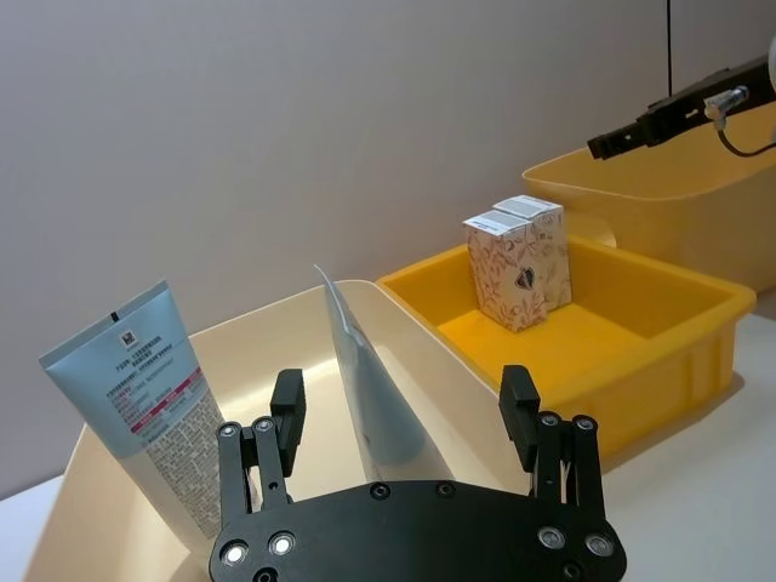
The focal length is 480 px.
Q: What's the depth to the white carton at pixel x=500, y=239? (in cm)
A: Somewhere near 39.5 cm.
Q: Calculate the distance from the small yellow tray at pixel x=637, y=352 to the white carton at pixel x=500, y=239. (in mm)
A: I get 158 mm.
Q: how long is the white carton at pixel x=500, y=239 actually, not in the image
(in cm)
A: Estimated 10.9 cm.
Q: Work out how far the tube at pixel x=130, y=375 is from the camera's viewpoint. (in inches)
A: Approximately 9.4 in.
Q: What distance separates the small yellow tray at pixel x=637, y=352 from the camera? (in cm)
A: I'd estimate 26.6 cm.
